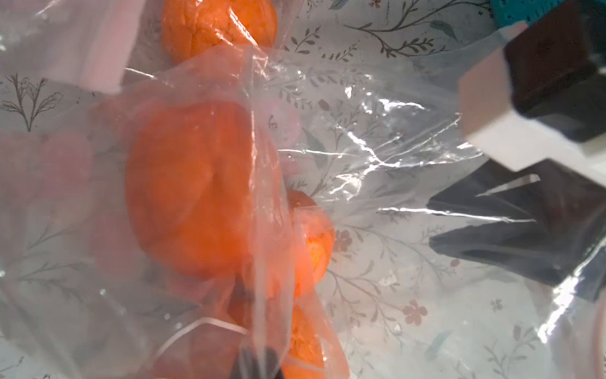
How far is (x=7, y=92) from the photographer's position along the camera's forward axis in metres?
0.209

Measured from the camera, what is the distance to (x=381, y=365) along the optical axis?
10.73 inches

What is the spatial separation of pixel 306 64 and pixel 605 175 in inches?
7.41

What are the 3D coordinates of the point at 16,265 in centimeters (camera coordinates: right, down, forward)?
(-17.4, 4.3, 20.5)

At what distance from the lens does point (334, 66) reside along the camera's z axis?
10.86 inches

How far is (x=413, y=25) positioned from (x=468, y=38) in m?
0.051

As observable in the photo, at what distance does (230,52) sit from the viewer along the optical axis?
0.672 feet

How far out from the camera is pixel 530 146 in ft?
0.414

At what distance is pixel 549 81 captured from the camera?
113 millimetres

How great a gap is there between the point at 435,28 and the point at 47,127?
30.0 centimetres

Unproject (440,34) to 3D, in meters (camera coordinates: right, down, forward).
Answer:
(0.110, -0.120, 0.309)

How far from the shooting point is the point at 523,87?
11.9 cm

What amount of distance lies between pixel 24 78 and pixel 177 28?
0.364 feet

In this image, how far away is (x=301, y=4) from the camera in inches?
10.49
